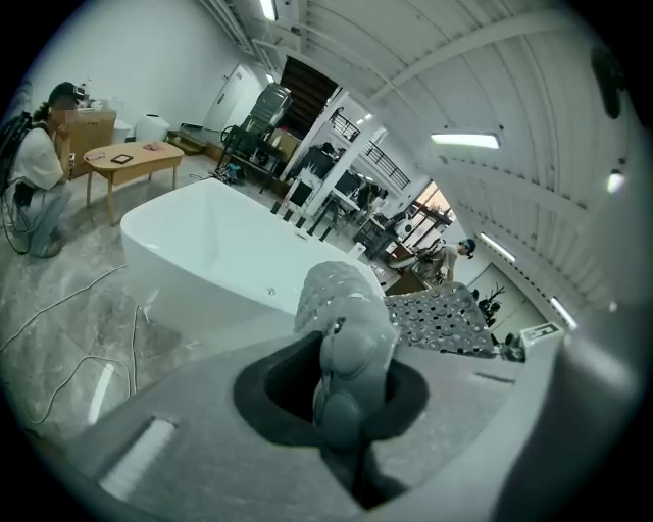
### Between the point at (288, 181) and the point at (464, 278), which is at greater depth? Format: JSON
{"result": "point at (464, 278)"}

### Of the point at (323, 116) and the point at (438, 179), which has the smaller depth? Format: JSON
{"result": "point at (323, 116)"}

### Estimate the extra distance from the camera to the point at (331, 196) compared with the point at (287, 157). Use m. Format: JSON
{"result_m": 0.56}

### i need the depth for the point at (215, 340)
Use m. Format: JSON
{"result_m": 0.59}

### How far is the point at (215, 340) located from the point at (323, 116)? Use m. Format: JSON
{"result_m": 3.95}

